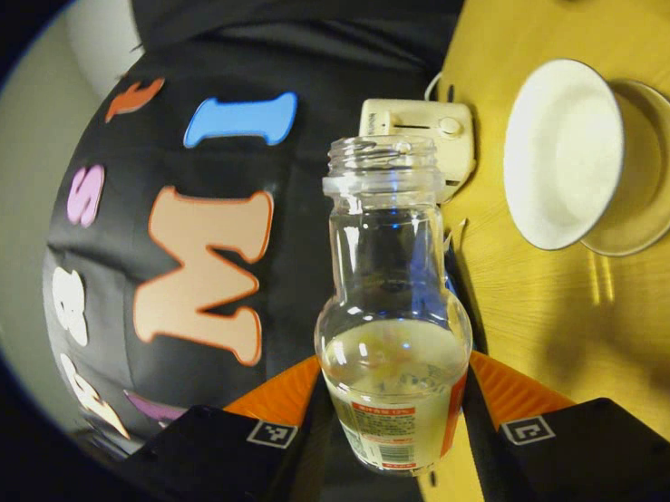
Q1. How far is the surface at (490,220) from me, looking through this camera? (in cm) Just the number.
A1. 27.3

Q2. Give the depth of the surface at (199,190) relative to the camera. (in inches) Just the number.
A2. 21.0

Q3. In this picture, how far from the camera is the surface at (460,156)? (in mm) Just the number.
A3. 302

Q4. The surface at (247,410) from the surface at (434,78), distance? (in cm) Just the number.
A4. 63.7

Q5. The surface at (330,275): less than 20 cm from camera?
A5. No

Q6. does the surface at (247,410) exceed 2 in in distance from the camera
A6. Yes

